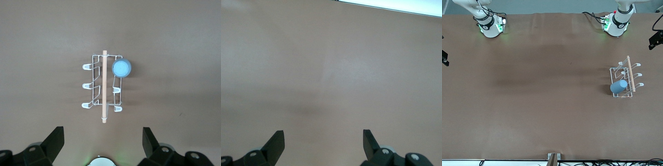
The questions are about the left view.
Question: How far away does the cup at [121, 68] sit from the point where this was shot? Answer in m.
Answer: Roughly 0.448 metres.

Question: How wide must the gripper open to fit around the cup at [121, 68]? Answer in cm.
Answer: Roughly 6.6 centimetres.

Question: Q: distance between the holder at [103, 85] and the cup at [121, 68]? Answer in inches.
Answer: Roughly 3.3 inches.

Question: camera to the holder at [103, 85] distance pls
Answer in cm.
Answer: Roughly 45.2 centimetres.

